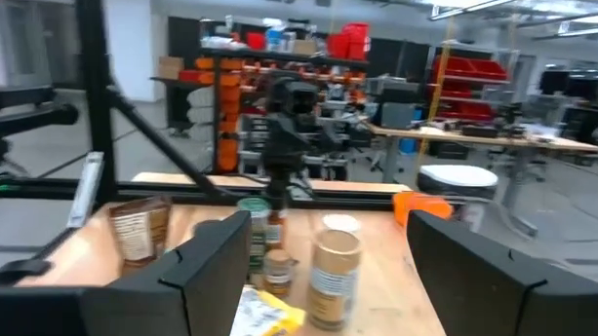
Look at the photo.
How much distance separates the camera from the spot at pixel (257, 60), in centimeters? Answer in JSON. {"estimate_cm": 220.2}
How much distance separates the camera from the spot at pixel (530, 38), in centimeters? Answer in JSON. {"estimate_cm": 458.9}
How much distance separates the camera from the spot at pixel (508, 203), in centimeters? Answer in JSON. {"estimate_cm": 267.0}
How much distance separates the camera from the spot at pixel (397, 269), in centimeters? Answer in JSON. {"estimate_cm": 51.2}
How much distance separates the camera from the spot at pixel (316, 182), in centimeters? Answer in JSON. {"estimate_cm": 83.2}
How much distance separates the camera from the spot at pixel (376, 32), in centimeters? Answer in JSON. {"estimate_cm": 455.8}
